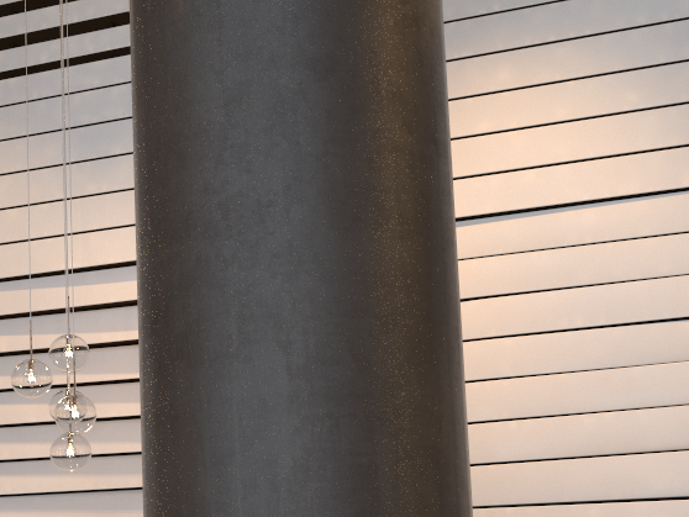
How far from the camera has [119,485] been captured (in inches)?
220

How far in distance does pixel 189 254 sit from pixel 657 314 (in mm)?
3569

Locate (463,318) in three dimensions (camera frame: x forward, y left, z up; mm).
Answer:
(4726, -519, -263)

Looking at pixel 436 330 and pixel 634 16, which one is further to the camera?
pixel 634 16

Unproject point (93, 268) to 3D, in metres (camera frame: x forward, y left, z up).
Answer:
(5.48, 1.24, -0.05)

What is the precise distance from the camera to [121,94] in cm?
554

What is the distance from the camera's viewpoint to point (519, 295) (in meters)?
4.64

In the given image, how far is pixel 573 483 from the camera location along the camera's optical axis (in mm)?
4234

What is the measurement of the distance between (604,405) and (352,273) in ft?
11.3

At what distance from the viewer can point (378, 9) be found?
1205 mm

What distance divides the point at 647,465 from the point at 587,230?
1.08m

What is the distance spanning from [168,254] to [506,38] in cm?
394

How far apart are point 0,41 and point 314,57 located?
16.9 ft

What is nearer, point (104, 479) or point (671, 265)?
point (671, 265)

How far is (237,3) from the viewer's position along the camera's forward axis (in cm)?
118

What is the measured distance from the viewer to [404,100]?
3.95 ft

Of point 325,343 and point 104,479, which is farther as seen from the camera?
point 104,479

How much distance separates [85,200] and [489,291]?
2.10m

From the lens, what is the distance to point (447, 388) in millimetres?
1170

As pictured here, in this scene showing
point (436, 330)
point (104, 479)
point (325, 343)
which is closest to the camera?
point (325, 343)

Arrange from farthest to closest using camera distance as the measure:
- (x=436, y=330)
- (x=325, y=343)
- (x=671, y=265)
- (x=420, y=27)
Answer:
(x=671, y=265)
(x=420, y=27)
(x=436, y=330)
(x=325, y=343)

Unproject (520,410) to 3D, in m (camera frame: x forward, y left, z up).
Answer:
(4.51, -0.74, -0.64)

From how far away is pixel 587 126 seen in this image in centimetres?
469
